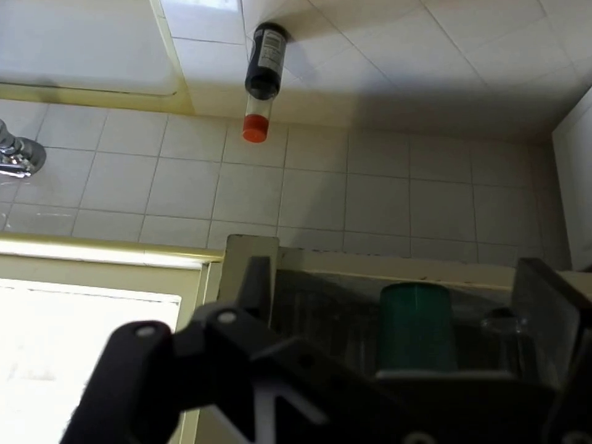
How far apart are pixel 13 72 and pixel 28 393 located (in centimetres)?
52.7

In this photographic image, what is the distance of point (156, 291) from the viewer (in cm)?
72.2

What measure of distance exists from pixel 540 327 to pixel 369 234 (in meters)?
0.59

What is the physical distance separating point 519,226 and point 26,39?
0.84 metres

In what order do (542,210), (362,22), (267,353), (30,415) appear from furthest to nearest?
(542,210) → (30,415) → (362,22) → (267,353)

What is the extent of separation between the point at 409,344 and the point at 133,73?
62.7 centimetres

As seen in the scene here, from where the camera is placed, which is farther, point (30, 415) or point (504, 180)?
point (504, 180)

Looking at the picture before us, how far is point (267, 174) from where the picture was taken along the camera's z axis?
30.33 inches

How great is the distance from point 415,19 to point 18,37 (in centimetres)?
59.3

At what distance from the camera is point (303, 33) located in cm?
61.0

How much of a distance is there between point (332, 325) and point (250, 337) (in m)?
0.41

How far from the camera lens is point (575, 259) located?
2.112ft

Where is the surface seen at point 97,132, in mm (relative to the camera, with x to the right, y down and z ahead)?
(-345, -156, 795)

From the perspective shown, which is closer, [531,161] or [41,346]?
[41,346]

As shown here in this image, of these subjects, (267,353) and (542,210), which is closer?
(267,353)

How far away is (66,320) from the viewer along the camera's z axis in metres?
0.72

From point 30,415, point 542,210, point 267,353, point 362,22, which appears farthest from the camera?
point 542,210

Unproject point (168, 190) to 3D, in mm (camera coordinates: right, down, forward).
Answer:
(-212, -52, 756)

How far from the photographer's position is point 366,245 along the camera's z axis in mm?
727

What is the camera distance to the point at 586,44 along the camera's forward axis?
57.9 cm

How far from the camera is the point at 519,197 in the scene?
2.510 ft

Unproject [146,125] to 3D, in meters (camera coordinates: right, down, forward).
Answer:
(-0.263, -0.170, 0.801)

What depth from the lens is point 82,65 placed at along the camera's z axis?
74.9 cm
